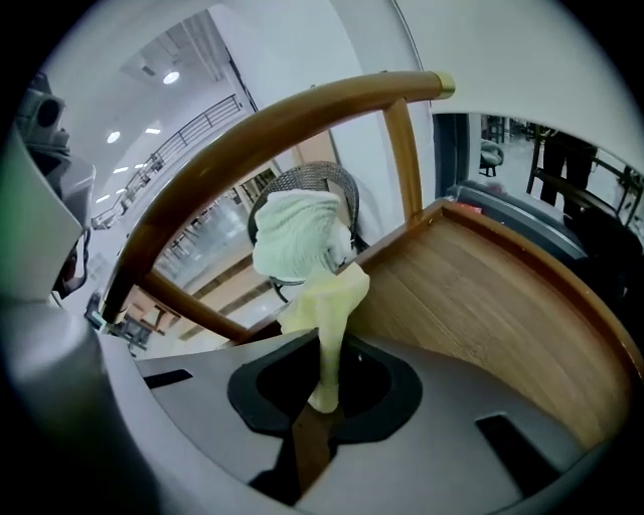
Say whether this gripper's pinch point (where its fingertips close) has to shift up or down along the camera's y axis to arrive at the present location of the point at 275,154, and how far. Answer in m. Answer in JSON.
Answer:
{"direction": "up", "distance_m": 0.110}

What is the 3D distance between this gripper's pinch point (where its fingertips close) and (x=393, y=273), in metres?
0.08

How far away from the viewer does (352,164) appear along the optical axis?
593 millimetres

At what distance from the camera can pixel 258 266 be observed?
56.3 centimetres

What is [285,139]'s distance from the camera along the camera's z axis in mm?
68

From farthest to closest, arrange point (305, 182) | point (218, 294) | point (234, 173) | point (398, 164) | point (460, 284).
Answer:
point (218, 294)
point (305, 182)
point (398, 164)
point (460, 284)
point (234, 173)

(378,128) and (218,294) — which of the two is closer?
(378,128)

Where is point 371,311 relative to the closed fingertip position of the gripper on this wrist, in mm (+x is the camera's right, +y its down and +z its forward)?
(41, -11, 4)

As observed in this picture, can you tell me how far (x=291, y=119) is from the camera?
0.06m

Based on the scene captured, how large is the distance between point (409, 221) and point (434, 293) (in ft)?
0.24

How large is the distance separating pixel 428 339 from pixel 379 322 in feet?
0.12

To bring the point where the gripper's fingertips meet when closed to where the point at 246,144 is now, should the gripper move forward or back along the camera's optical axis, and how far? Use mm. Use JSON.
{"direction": "back", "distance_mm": 45}

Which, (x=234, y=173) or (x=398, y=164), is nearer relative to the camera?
(x=234, y=173)

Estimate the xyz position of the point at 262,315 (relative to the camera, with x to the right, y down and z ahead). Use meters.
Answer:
(-0.486, 0.436, 1.031)

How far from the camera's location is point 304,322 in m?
0.12

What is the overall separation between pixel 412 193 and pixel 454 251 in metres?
0.07

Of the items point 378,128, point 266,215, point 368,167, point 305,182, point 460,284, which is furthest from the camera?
point 305,182

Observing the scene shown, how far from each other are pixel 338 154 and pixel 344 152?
6.9cm

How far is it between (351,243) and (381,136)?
1.109ft

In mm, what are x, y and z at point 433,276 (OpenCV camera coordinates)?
(84, 16, 107)

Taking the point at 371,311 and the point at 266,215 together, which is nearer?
the point at 371,311

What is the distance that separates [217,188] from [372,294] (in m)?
0.13

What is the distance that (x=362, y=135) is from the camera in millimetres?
414

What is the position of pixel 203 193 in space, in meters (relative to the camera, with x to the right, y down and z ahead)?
(-0.067, -0.034, 0.065)

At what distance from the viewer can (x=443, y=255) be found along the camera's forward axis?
4.43 inches

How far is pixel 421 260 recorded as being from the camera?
0.394ft

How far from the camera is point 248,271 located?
4.273 feet
